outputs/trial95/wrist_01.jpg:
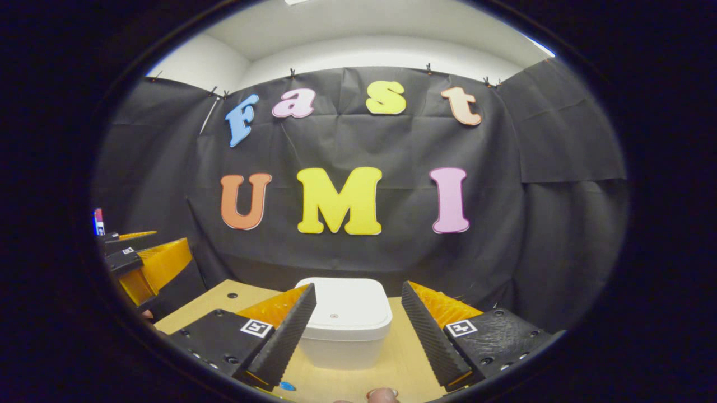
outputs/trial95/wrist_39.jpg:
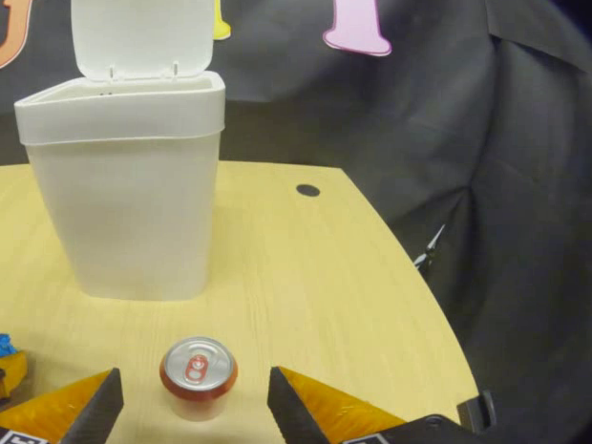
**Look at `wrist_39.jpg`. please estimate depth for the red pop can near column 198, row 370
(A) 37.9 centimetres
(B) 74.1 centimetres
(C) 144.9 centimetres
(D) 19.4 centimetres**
D

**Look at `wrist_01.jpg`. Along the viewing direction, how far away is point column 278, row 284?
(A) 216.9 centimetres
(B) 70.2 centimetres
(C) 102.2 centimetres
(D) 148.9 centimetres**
B

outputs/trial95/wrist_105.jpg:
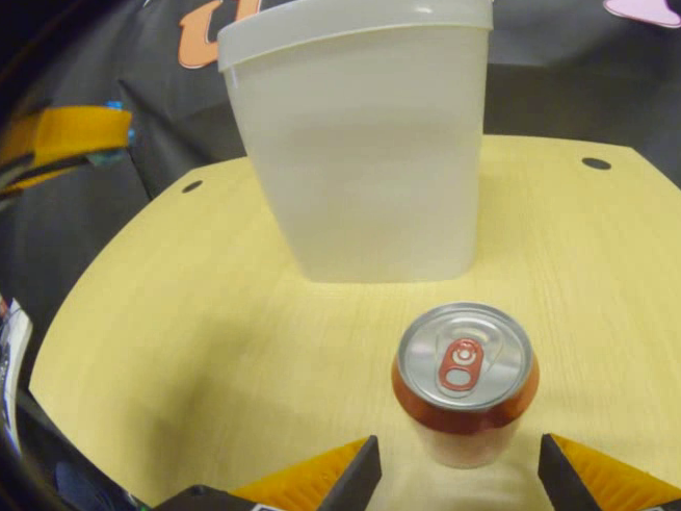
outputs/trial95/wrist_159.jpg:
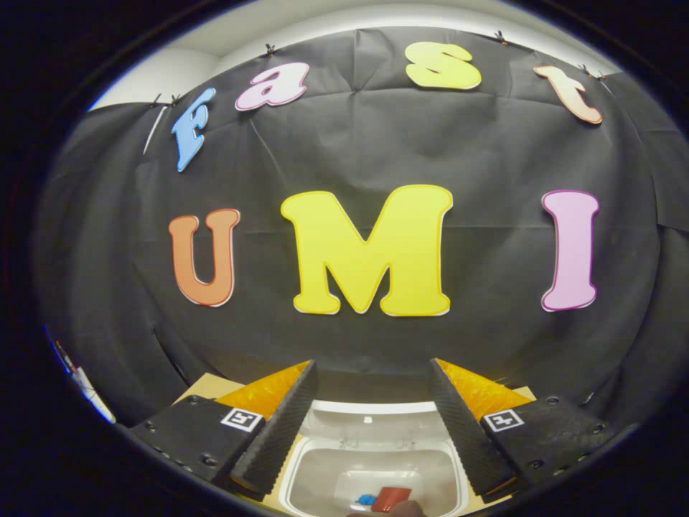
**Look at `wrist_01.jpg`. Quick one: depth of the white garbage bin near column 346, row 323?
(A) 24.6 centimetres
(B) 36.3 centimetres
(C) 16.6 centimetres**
A

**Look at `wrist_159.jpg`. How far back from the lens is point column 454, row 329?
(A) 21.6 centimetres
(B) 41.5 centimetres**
B

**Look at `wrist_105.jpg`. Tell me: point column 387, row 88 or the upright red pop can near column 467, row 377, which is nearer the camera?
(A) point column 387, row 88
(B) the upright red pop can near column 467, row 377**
B

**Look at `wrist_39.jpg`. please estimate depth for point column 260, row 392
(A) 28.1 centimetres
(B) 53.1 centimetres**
A

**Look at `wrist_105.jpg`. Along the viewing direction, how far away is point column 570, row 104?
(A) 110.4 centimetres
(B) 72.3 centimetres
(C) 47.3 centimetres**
C

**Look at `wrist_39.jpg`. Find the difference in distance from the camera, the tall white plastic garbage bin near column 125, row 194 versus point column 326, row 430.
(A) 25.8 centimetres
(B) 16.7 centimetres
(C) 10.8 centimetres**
B

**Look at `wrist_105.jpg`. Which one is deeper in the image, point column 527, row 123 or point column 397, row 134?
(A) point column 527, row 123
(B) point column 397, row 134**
A

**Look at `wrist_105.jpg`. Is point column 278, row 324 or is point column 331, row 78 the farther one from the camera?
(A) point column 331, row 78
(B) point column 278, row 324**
B

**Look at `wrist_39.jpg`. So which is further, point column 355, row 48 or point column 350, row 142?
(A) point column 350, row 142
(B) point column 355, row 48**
A

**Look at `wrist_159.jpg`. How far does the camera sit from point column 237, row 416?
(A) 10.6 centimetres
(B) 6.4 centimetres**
B

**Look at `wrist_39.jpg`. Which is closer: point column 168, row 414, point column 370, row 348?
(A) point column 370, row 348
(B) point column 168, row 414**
B

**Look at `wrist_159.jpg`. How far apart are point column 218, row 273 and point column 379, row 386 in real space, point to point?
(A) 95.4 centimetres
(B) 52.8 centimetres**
B

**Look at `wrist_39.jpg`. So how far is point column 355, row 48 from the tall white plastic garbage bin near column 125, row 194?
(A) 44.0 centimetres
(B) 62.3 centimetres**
B

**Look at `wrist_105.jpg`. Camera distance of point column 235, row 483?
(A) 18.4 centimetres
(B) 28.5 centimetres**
A

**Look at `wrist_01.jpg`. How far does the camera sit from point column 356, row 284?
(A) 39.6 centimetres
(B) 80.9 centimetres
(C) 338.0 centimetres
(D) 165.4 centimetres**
A

